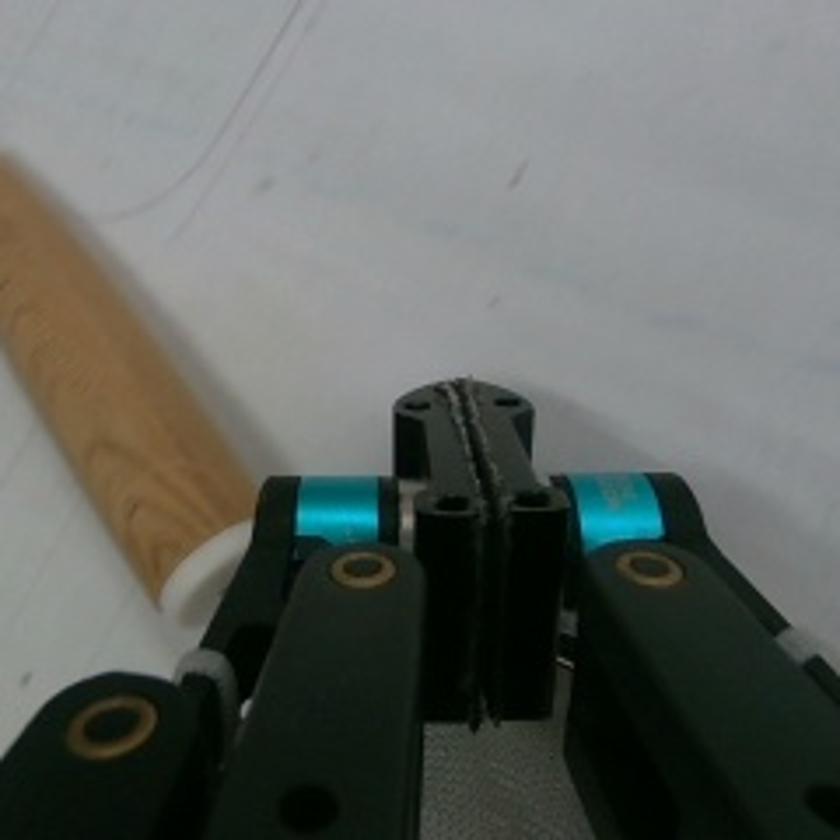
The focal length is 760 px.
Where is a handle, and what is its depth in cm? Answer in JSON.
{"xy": [82, 376], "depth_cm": 13.3}
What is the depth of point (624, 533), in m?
0.079
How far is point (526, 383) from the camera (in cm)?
10.6
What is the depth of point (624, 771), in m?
0.064
